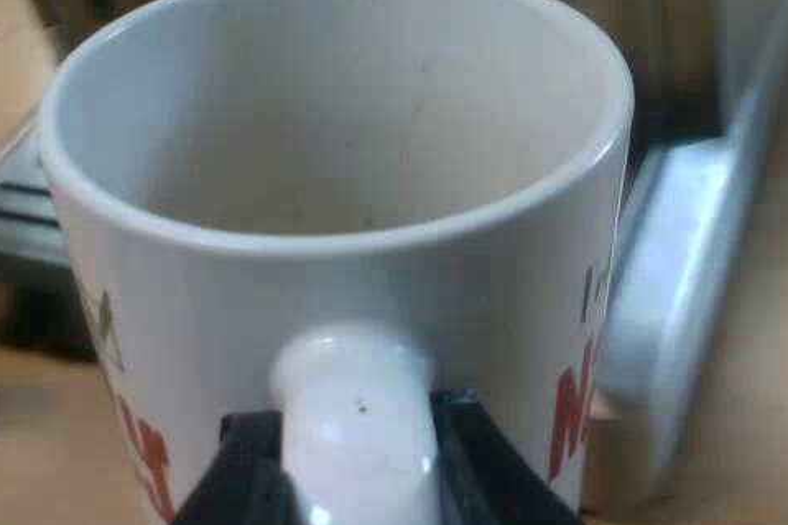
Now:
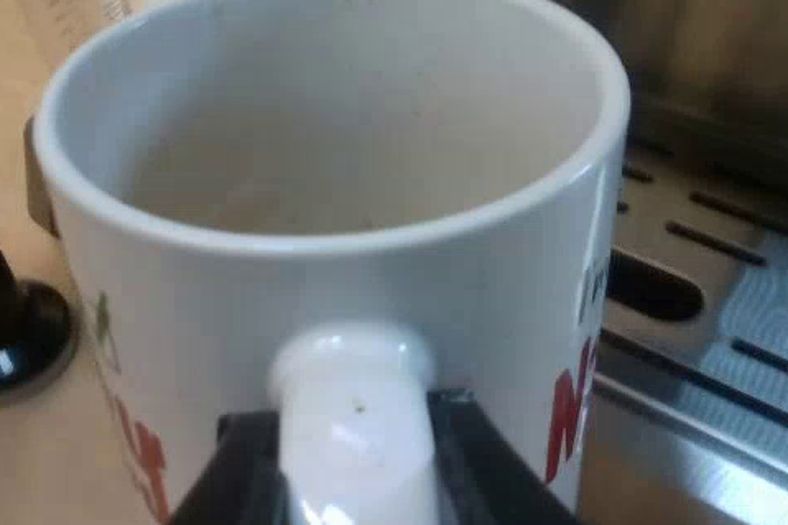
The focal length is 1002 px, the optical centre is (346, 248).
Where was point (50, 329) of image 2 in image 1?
out of view
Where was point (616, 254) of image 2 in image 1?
hidden
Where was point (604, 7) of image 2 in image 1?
hidden
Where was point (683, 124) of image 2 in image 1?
hidden
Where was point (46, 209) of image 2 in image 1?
out of view
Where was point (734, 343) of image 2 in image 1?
hidden
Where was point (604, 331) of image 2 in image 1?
hidden
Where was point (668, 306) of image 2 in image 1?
hidden
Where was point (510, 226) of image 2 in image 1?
moved
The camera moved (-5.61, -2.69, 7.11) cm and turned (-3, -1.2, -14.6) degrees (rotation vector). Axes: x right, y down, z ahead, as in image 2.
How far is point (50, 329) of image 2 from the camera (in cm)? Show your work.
Match in image 1: out of view, so can't triangulate
Estimated depth ≈ 35.7 cm
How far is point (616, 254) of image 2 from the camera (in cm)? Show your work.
Match in image 1: hidden, so can't triangulate
Estimated depth ≈ 30.2 cm
